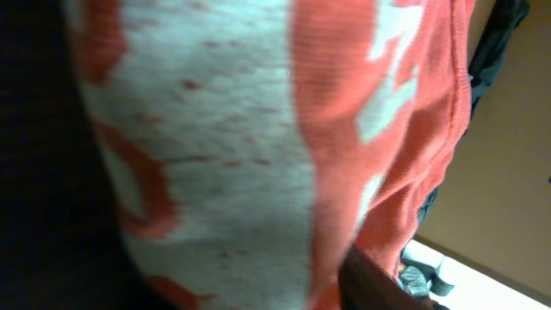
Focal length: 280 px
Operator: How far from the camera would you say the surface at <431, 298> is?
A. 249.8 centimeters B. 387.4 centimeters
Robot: A
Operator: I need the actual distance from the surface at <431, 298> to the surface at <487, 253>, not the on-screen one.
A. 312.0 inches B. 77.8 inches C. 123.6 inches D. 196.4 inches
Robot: B
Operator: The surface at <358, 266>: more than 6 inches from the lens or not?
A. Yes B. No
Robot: B
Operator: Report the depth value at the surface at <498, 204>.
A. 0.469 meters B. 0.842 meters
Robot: B
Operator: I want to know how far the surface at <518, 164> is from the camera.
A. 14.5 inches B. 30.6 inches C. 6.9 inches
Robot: B
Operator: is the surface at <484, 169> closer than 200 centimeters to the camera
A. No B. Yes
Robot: B
